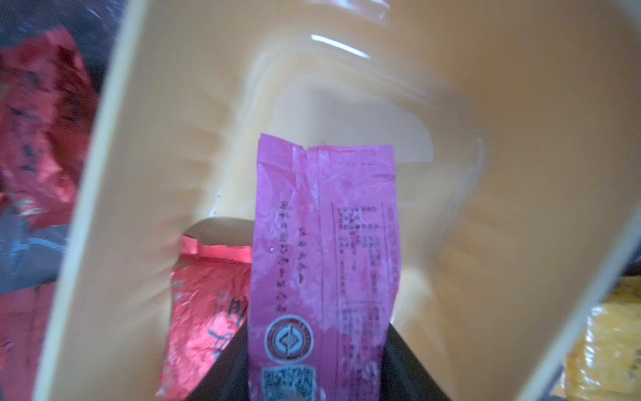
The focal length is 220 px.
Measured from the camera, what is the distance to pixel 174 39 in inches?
3.17

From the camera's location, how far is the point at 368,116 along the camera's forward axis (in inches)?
4.96

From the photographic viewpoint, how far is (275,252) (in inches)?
2.78

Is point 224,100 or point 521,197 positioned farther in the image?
point 224,100

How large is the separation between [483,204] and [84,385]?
207 mm

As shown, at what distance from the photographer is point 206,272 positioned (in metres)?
0.12

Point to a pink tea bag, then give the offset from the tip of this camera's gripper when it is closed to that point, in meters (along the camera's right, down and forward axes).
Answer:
[323,243], offset (0.002, -0.037, -0.023)

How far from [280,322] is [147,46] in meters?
0.09

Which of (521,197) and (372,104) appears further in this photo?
(372,104)

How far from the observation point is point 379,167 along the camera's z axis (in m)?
0.08

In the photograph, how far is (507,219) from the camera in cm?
9.9

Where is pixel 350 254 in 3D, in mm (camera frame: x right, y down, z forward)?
(12, 17, 72)

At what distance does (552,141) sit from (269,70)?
0.428 feet

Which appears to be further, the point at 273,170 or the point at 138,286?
the point at 138,286

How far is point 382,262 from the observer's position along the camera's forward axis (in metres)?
0.07

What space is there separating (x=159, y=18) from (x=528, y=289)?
15.2 cm

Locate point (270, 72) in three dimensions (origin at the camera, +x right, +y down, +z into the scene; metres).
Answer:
(-0.024, -0.065, 0.126)

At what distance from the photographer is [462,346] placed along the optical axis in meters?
0.10
